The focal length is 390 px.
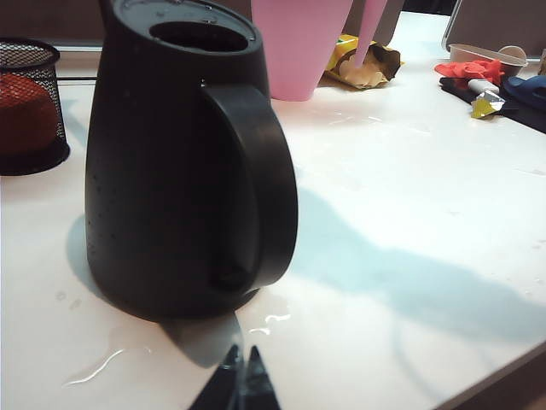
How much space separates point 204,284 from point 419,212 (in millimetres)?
262

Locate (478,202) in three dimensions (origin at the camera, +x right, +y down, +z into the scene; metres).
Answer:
(0.225, -0.004, 0.443)

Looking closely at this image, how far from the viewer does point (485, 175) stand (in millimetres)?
505

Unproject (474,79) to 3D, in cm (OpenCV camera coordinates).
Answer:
(39.1, -25.4, 78.4)

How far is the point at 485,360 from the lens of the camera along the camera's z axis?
26.6 centimetres

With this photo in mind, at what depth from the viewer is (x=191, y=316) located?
0.245 m

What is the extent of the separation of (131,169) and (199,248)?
0.055 meters

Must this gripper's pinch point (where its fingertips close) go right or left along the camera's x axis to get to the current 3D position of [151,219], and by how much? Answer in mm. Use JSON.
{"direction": "left", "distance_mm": 60}

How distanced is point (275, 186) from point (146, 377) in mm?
135

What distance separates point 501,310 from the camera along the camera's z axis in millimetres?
308

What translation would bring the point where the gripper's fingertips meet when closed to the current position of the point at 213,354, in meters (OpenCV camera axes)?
(-0.031, 0.052, 0.140)

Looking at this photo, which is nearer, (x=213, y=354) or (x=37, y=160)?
(x=213, y=354)

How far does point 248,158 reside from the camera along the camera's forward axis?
167 millimetres

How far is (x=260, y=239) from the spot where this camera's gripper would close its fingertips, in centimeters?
8.2

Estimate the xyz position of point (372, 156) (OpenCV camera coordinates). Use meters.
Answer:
(0.118, -0.063, 0.494)

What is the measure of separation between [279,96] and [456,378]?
475 millimetres

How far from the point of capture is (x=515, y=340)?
285mm

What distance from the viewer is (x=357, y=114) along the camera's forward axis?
0.608 m

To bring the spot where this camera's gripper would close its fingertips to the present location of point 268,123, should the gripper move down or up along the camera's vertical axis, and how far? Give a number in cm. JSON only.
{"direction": "up", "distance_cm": 7.6}

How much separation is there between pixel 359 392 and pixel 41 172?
322mm

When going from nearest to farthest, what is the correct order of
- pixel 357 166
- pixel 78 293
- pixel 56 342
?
pixel 56 342 → pixel 78 293 → pixel 357 166

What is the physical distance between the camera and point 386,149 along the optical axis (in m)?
0.521

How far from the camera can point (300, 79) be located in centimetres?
59.6

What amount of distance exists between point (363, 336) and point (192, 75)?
19.8 centimetres

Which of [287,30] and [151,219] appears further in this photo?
[287,30]

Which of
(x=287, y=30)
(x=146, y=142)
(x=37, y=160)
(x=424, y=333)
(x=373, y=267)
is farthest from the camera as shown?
(x=287, y=30)

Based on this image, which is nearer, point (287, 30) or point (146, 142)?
point (146, 142)
